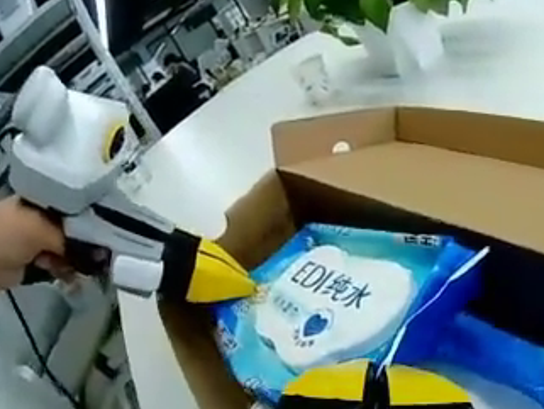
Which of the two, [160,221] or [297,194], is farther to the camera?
[297,194]

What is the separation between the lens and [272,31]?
17.158ft

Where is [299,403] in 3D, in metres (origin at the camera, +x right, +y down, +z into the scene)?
(0.004, 0.050, 0.081)

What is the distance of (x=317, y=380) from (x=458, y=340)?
100 millimetres

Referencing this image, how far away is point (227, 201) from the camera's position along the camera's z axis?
0.57 m

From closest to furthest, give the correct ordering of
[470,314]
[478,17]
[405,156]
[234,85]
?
1. [470,314]
2. [405,156]
3. [478,17]
4. [234,85]

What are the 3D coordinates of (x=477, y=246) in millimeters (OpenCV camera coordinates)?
(93, 21, 144)

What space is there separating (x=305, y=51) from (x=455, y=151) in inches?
44.30

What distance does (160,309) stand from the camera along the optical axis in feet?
0.83

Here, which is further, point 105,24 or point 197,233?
point 105,24

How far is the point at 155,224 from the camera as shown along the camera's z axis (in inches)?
9.59

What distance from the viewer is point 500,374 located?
0.13 m

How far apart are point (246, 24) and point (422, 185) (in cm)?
634.8

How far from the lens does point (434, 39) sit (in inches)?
21.33

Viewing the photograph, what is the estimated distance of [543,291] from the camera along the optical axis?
0.389 feet

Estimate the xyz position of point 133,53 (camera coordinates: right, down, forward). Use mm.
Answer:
(-2536, -2466, 5462)

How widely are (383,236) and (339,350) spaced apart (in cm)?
6.8

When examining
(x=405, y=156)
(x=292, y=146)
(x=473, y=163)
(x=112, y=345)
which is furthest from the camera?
(x=112, y=345)

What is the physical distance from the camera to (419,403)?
0.07 m

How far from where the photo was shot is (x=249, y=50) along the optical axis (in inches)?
214.98

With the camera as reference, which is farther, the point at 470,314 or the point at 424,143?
the point at 424,143

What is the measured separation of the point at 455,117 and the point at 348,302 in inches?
8.97

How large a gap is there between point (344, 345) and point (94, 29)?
7.487 ft
